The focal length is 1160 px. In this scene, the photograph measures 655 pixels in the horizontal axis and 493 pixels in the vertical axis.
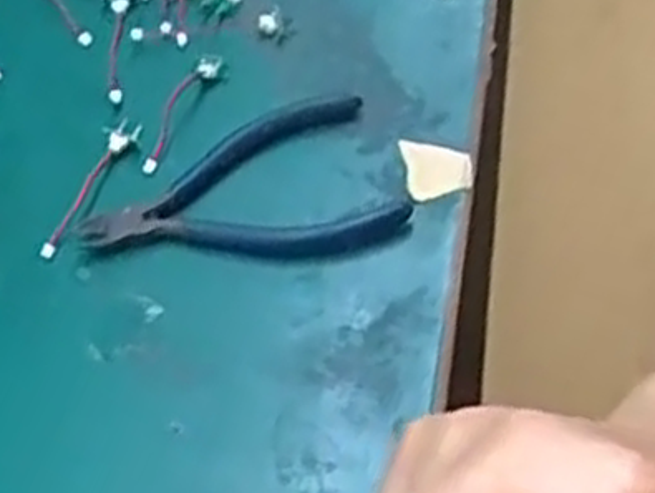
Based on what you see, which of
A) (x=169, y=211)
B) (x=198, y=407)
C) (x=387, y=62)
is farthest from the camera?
(x=387, y=62)

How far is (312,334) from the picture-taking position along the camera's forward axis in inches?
15.94

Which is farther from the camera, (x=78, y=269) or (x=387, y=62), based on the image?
(x=387, y=62)

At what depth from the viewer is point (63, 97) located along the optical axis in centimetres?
47.8

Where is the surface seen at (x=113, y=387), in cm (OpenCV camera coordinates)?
(-7.4, 4.9, 39.9)

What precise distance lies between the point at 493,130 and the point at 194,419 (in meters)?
0.18

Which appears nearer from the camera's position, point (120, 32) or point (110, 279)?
point (110, 279)

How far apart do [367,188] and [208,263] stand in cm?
6.8

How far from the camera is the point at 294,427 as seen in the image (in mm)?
385

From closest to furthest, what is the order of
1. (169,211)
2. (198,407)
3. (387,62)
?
(198,407)
(169,211)
(387,62)

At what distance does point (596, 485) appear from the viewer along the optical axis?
21.0 cm

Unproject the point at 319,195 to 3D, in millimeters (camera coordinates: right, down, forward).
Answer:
(-3, -19, 441)

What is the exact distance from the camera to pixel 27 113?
0.47 m

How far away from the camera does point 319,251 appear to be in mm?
421

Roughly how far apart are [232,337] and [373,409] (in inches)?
2.26

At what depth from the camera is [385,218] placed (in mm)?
423

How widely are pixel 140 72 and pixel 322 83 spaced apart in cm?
7.5

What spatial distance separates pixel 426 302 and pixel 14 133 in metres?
0.18

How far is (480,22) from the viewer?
19.59 inches

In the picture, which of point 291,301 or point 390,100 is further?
point 390,100

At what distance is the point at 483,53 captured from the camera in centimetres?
48.7

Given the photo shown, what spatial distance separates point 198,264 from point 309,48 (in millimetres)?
115

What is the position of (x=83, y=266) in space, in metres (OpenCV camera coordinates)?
(-0.090, 0.007, 0.429)
